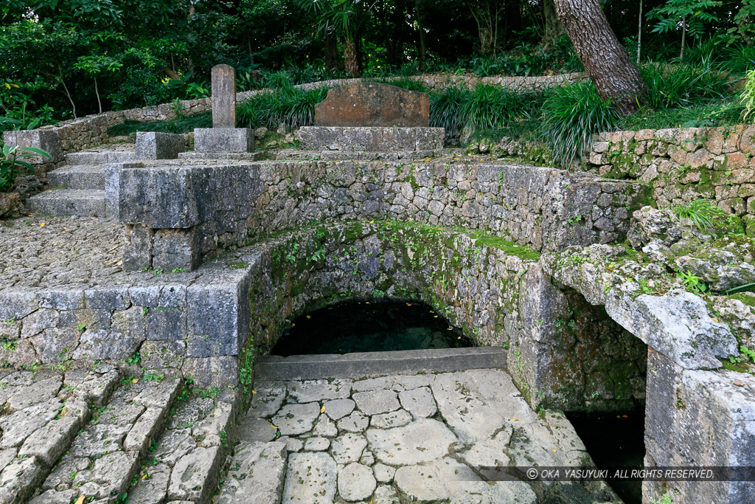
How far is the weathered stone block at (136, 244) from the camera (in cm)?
349.0
